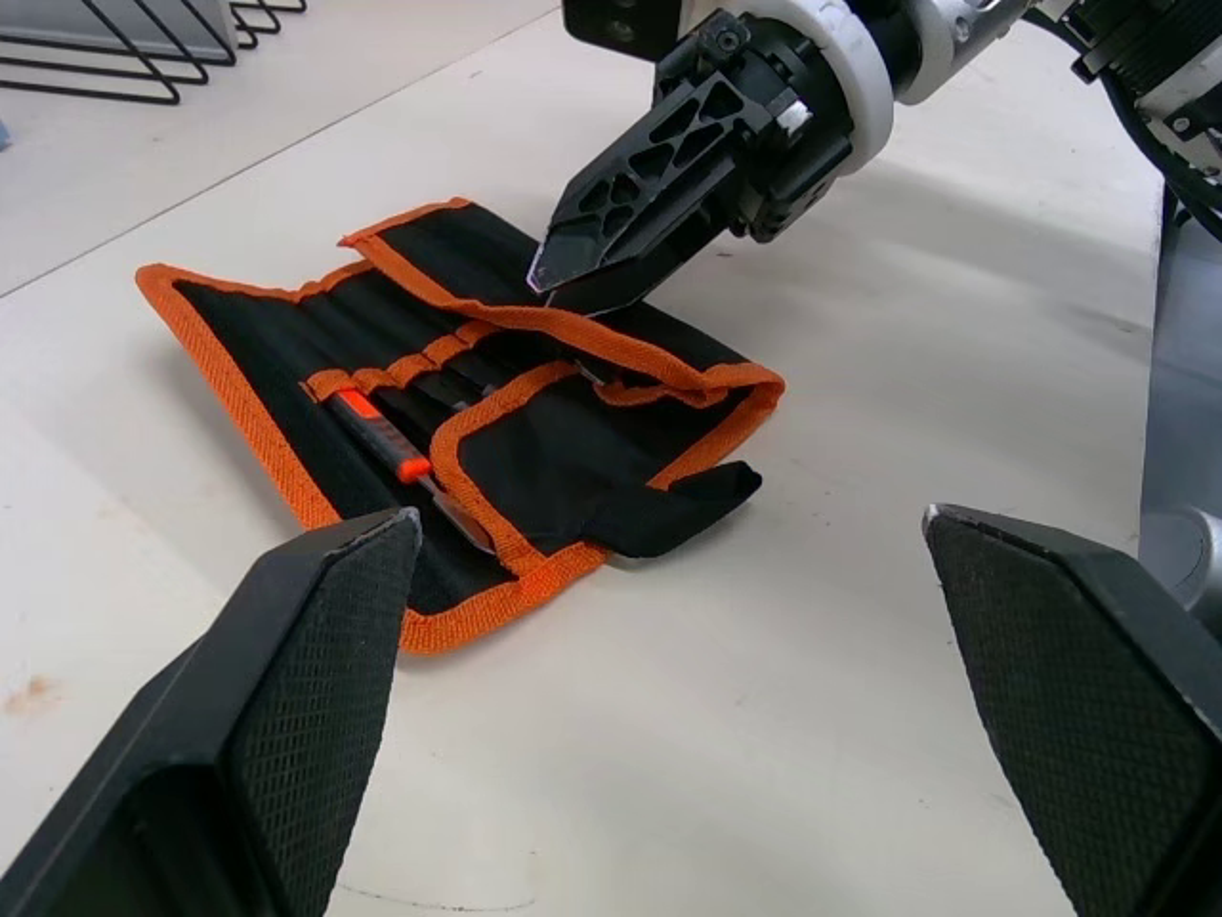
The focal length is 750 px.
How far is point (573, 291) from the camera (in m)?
0.23
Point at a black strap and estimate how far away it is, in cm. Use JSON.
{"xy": [642, 520], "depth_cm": 20.9}
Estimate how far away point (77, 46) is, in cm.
42.0
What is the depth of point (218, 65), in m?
0.41
